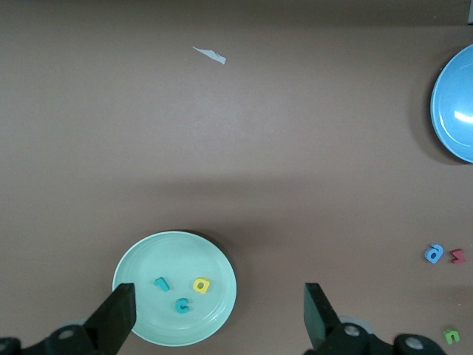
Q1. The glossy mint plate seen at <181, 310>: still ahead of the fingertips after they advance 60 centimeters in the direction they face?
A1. no

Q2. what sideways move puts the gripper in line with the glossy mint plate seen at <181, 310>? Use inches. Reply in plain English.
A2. In the left-right direction, the glossy mint plate seen at <181, 310> is displaced from the claw by 3.4 inches to the left.

